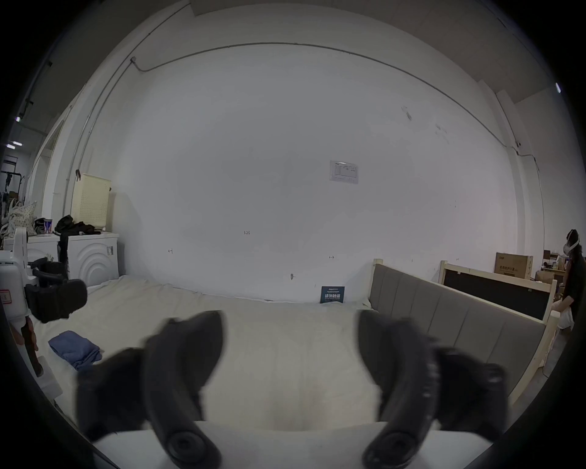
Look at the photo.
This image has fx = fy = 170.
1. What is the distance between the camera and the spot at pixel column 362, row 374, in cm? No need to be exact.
44
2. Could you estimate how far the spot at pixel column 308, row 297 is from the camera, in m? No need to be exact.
1.20
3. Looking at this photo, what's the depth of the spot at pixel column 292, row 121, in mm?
1171
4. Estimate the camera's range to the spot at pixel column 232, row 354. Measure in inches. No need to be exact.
21
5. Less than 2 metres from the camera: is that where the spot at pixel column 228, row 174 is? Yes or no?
Yes.
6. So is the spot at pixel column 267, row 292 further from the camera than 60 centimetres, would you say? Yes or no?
Yes.
